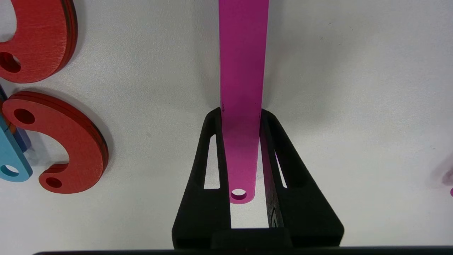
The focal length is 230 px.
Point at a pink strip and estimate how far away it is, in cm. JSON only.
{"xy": [242, 13], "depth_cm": 8.7}
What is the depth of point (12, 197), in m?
0.168
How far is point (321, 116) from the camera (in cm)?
12.9
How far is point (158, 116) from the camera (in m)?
0.130
